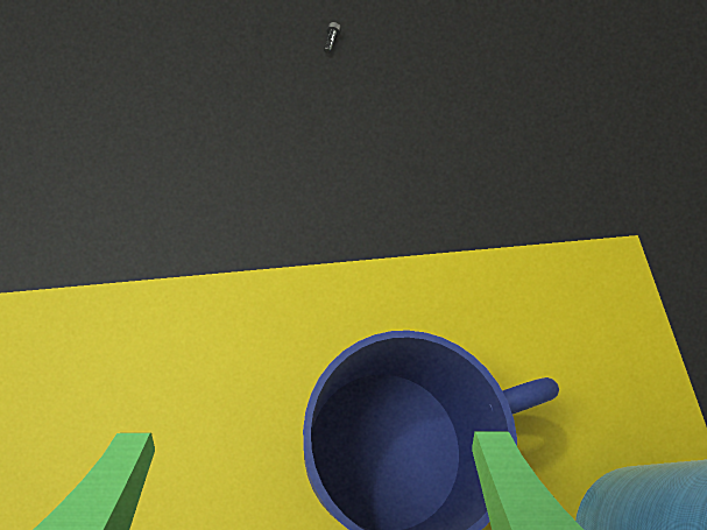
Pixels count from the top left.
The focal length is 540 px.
<question>Would lining up on the mug located at [408, 438] mean heading right?
A. Yes
B. No</question>
<answer>A. Yes</answer>
<question>Would lining up on the spot at pixel [198, 347] mean heading right?
A. No
B. Yes</question>
<answer>A. No</answer>
<question>Would lining up on the spot at pixel [464, 323] mean heading right?
A. No
B. Yes</question>
<answer>B. Yes</answer>
<question>Would lining up on the spot at pixel [642, 460] mean heading right?
A. Yes
B. No</question>
<answer>A. Yes</answer>
